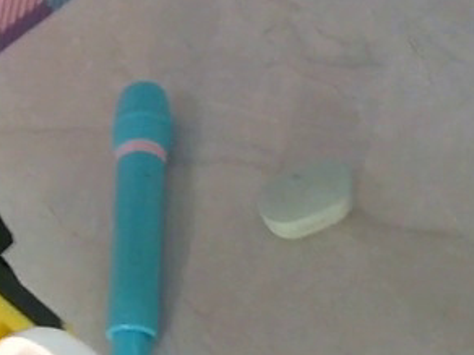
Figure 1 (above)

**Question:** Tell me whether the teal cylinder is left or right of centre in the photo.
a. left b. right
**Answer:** a

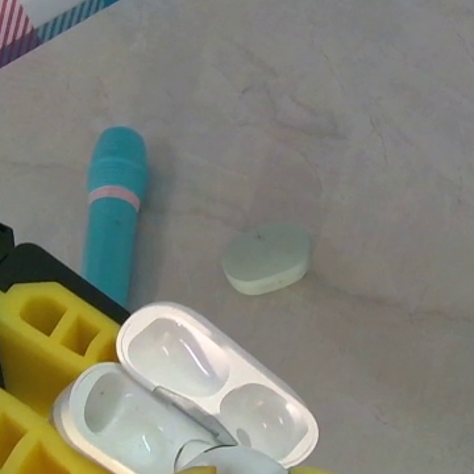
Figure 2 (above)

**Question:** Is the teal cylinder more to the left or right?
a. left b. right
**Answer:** a

